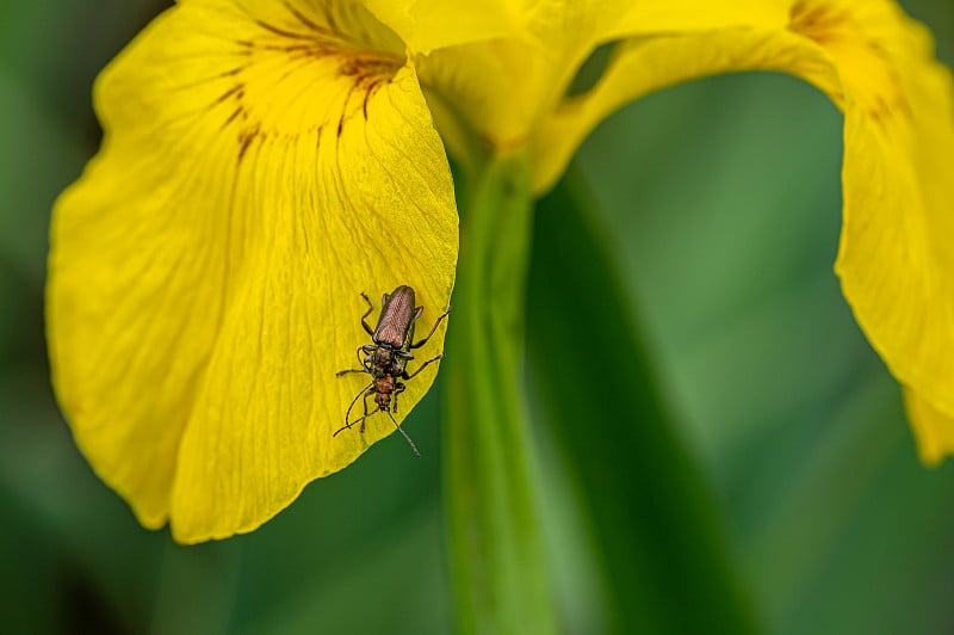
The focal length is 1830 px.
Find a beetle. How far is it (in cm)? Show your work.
Pixel: (389, 355)
Edge pixels: (363, 432), (407, 285)
Size in the image = sqrt((407 - 363)**2 + (432 - 285)**2) = 153 px
Real size ~ 1.1 cm
Distance from the camera = focal length * real size / size in the image = 1830 * 1.1 / 153 = 13.2 cm
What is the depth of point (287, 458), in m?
0.13
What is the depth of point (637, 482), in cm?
15.5
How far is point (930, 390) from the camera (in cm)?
14.2
